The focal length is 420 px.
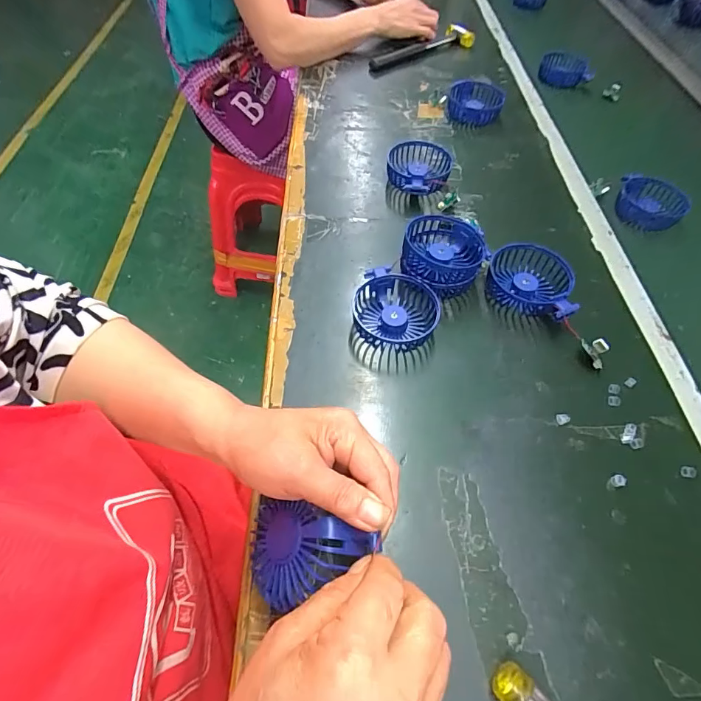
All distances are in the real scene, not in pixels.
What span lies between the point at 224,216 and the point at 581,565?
1095 millimetres

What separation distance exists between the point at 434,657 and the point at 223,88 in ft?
3.106

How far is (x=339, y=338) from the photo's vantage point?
1.479ft

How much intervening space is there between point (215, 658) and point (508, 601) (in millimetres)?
246

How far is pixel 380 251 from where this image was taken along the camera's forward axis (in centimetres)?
50.8

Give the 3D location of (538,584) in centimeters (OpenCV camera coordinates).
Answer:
(14.3, 17.8, 32.5)

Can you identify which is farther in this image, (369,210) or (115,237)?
(115,237)

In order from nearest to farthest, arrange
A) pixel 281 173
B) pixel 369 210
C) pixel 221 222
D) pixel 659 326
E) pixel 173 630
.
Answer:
1. pixel 173 630
2. pixel 659 326
3. pixel 369 210
4. pixel 281 173
5. pixel 221 222

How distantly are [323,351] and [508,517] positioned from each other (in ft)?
0.744

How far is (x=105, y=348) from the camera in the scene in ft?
1.022

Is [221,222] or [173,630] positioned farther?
[221,222]

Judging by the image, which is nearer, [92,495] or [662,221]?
[92,495]

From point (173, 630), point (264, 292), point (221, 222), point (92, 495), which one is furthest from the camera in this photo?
point (264, 292)

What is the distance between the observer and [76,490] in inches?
9.74

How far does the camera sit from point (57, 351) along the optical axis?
0.998 ft

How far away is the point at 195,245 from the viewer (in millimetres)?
1453

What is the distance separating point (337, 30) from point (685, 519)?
857mm

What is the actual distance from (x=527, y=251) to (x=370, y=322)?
0.202m

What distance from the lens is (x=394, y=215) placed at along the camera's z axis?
1.841 feet

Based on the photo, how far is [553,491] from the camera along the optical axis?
36.6 cm

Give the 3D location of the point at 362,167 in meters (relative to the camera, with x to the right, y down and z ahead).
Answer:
(0.017, -0.266, 0.605)

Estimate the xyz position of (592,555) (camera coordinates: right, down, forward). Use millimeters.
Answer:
(191, 161, 337)

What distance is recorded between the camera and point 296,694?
0.173m
